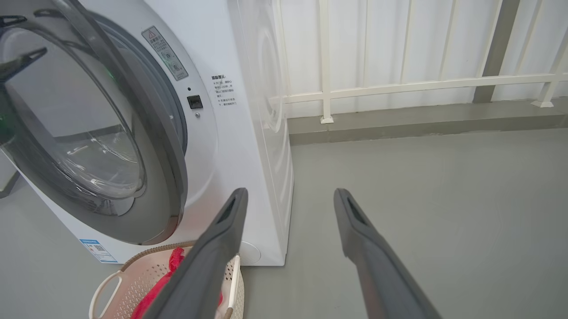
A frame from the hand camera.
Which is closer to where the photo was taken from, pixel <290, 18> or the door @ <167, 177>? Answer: the door @ <167, 177>
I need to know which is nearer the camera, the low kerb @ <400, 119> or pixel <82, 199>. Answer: pixel <82, 199>
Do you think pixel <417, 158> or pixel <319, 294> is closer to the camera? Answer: pixel <319, 294>
